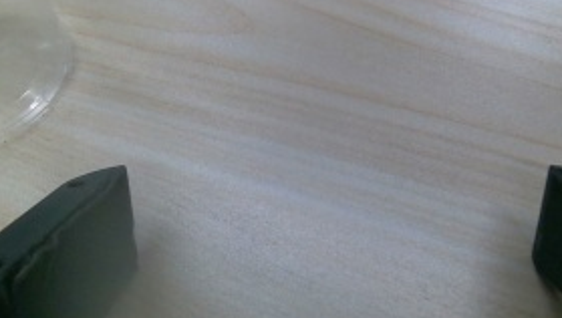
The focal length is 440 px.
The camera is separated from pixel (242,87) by 4.9 inches.
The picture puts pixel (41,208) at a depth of 2.8 inches.
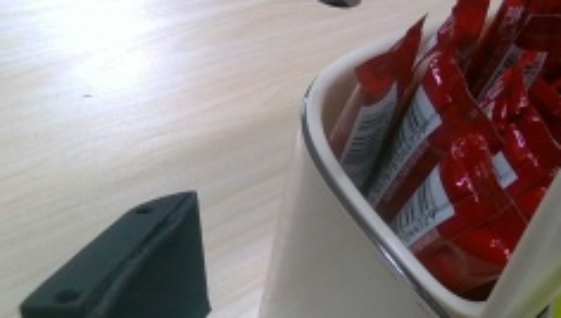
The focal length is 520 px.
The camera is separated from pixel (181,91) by 12.7 inches.
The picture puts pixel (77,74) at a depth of 12.4 inches.
